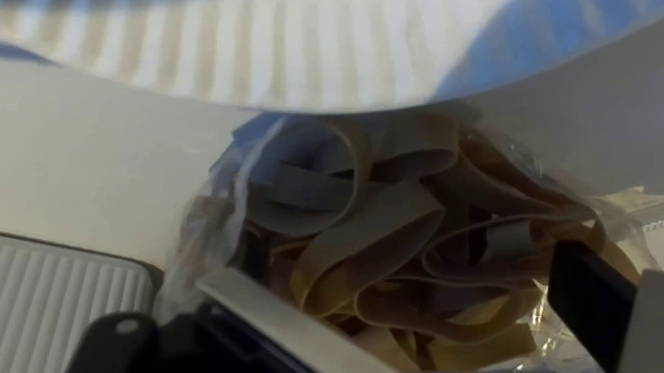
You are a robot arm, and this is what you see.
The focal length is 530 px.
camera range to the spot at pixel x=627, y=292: 13.1 cm
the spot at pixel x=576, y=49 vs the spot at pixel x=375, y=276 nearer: the spot at pixel x=576, y=49
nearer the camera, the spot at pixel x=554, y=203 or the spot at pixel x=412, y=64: the spot at pixel x=412, y=64
